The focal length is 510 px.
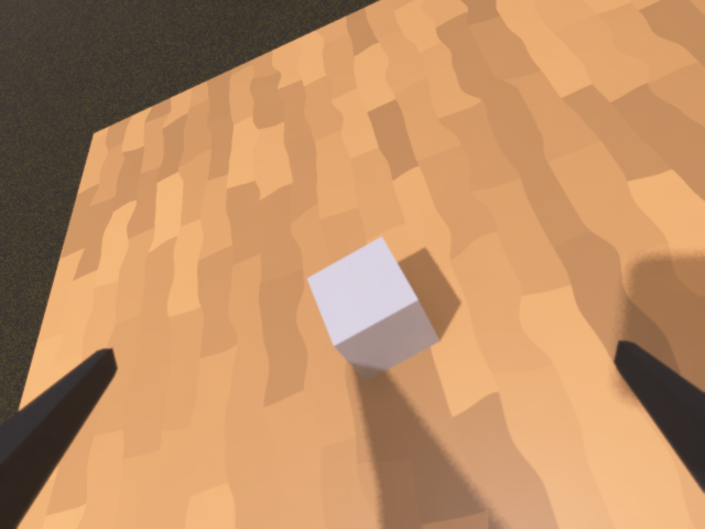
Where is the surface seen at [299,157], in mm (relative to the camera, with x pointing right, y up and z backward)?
(-25, 51, -242)

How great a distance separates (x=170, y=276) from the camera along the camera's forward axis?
0.229 m

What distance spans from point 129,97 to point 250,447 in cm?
235.3

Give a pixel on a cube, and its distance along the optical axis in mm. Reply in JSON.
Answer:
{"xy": [371, 310], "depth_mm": 146}

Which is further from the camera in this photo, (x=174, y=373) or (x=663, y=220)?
(x=174, y=373)

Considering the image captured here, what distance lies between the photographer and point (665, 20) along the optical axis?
0.205 meters

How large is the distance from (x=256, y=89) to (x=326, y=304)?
18.4 cm

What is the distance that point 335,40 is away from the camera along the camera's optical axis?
0.948 ft

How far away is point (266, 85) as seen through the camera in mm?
289

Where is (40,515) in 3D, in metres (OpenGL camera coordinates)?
(-0.112, -0.090, -0.183)

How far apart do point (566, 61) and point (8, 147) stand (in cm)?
277.6

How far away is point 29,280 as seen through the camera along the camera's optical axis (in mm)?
1693

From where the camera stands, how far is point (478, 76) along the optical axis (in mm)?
227

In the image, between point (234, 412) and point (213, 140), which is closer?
point (234, 412)

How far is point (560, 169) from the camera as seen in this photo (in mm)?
183

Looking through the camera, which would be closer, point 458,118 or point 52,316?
point 458,118

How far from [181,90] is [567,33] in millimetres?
2073

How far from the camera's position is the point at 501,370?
151mm
